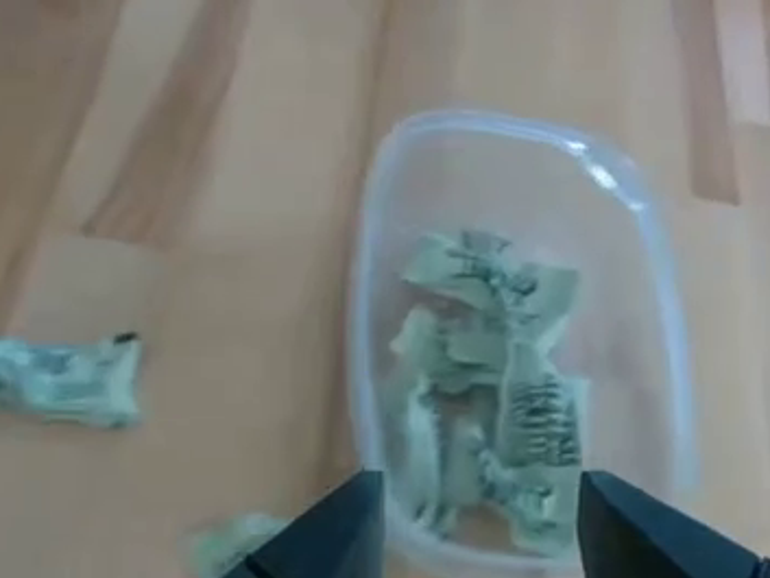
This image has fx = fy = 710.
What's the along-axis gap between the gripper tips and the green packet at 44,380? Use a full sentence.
The remaining forward travel before the fingers are even with the green packet at 44,380 is 9.4 centimetres.

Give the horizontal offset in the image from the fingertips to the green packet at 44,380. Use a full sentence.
Measured sideways from the fingers, the position of the green packet at 44,380 is 12.0 centimetres to the left.

